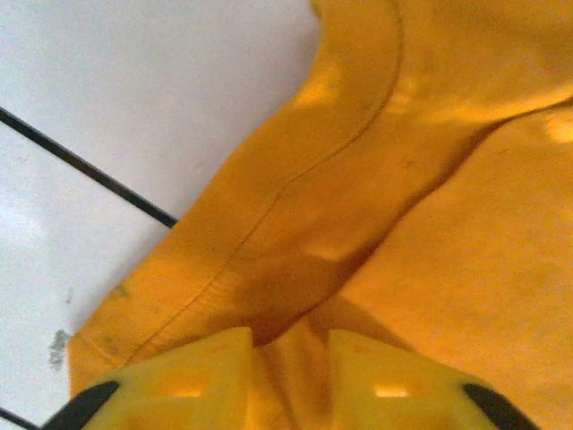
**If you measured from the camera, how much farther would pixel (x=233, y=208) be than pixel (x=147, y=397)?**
approximately 1.7 inches

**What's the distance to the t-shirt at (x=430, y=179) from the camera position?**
approximately 4.2 inches

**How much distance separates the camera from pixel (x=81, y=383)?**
approximately 4.5 inches

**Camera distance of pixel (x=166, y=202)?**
approximately 4.6 inches

